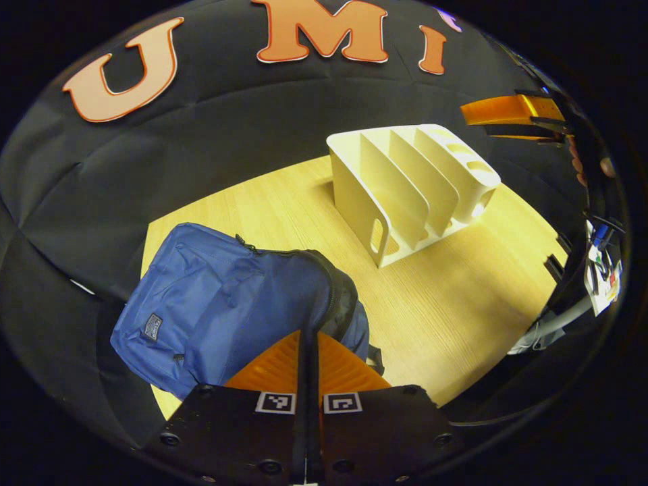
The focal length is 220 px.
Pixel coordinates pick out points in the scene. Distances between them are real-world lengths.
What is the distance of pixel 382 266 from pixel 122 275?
80.6 centimetres

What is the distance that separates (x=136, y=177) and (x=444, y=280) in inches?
31.95

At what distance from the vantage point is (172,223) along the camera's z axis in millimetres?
546

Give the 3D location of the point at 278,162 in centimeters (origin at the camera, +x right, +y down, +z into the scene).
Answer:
(-13.9, -29.3, 63.3)

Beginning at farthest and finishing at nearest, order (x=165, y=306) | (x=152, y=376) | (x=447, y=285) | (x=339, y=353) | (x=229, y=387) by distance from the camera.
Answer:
1. (x=447, y=285)
2. (x=165, y=306)
3. (x=152, y=376)
4. (x=339, y=353)
5. (x=229, y=387)

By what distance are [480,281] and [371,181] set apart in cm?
35.3

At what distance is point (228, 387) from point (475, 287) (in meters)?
0.463

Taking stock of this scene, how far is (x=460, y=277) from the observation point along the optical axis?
379 mm

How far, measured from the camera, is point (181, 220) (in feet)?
1.810

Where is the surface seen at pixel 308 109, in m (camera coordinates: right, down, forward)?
(-0.033, -0.426, 0.500)

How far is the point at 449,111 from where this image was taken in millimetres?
671

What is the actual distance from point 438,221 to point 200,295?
0.501 metres

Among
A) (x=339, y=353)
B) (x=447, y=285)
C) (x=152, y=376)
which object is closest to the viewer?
(x=339, y=353)

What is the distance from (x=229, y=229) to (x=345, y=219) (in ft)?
0.959

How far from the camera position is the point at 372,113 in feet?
1.939

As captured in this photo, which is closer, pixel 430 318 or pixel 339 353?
pixel 339 353

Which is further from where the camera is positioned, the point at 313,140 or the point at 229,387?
the point at 313,140

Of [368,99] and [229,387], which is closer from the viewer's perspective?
[229,387]

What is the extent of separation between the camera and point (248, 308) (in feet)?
0.962

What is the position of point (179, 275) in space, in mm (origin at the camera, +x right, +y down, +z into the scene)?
(-262, 68, 328)

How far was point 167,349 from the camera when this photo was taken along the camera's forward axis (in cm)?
23.8

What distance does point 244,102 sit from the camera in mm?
402

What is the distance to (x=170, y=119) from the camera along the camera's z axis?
0.336 m
